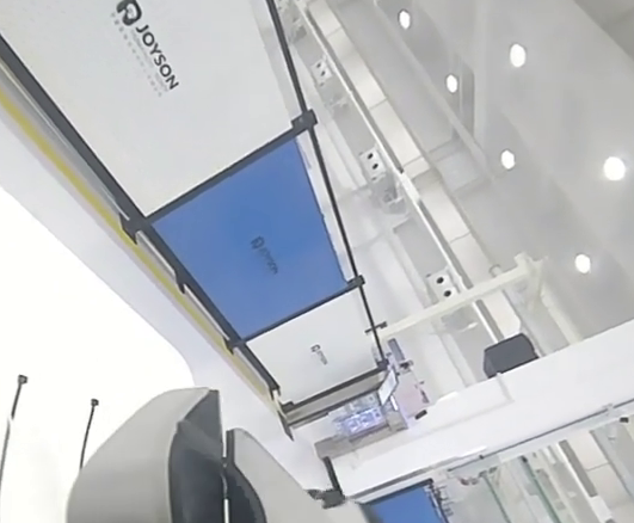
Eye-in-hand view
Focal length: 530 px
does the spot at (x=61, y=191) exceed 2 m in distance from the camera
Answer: No
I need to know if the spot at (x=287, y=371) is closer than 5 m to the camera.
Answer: Yes
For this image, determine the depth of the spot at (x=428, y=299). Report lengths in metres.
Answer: 4.636 m
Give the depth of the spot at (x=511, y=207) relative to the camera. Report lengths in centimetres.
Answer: 487.3 cm
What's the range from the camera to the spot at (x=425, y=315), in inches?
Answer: 174.2 in
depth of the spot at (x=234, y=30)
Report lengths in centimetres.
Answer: 164.4 cm
